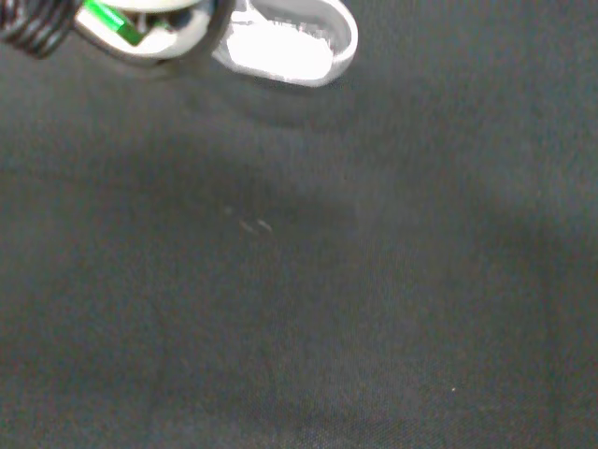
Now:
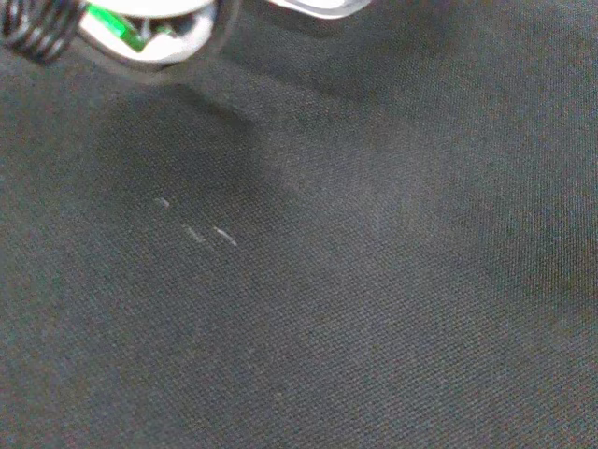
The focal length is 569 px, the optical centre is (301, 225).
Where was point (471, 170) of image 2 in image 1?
[419, 170]
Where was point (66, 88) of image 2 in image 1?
[164, 147]
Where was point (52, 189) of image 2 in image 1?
[164, 207]
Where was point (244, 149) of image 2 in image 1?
[272, 172]
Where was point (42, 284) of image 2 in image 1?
[165, 260]
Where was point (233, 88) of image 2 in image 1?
[262, 135]
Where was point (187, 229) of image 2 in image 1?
[242, 223]
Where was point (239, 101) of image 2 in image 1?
[267, 143]
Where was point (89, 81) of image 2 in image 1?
[176, 142]
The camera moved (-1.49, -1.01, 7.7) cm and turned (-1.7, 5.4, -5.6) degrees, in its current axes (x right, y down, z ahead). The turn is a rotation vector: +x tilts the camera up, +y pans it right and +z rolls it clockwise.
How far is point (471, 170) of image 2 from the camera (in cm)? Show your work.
Match in image 1: (419, 170)
Lens distortion: small
Corrected for the turn = (419, 170) rotated by (1.7, -5.4, 5.6) degrees = (370, 163)
Parallax in x = 370 - 471 = -101 px
Pixels from centre = 370 - 301 = 69 px
Depth = (focal length × move right - pixels from centre × move ahead) / parallax = (569 × (-1.49) - 69 × 7.7) / (-101) = (-847.81 - 531.3) / (-101) = -1379.11 / (-101) = 13.7 cm
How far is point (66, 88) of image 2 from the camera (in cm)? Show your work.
Match in image 1: (164, 147)
Lens distortion: small
Corrected for the turn = (164, 147) rotated by (1.7, -5.4, 5.6) degrees = (115, 111)
Parallax in x = 115 - 66 = 49 px
Pixels from centre = 115 - 301 = -186 px
Depth = (focal length × move right - pixels from centre × move ahead) / parallax = (569 × (-1.49) - (-186) × 7.7) / 49 = (-847.81 - (-1432.2)) / 49 = 584.39 / 49 = 11.9 cm
